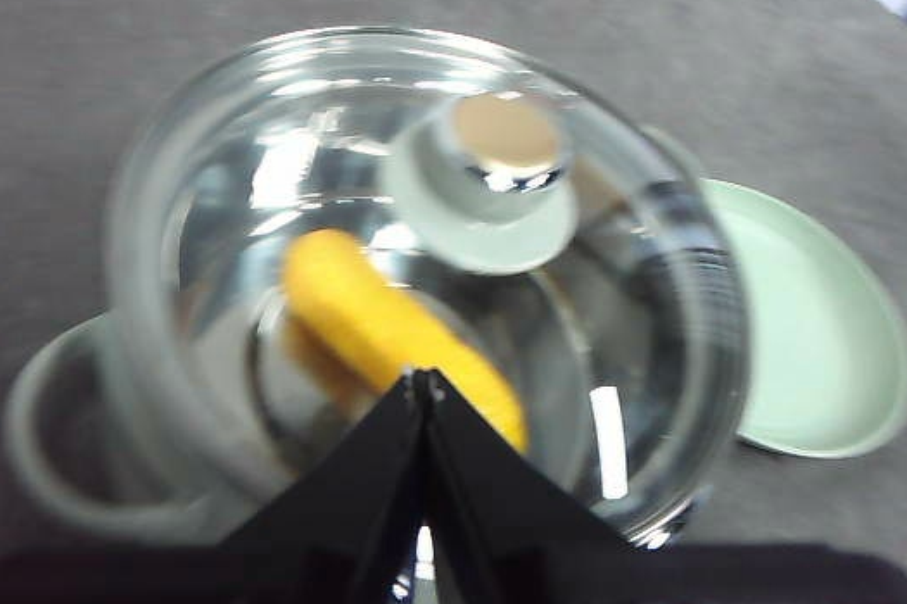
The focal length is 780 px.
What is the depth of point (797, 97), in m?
0.695
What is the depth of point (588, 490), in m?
0.280
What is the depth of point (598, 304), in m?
0.342
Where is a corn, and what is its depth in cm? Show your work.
Pixel: (375, 330)
Edge pixels: (371, 388), (436, 317)
Apparent span = sqrt((436 - 371)**2 + (388 - 317)**2) = 96 px
Actual span ~ 4.1 cm
Depth = focal length * actual span / apparent span = 780 * 4.1 / 96 = 33.3 cm
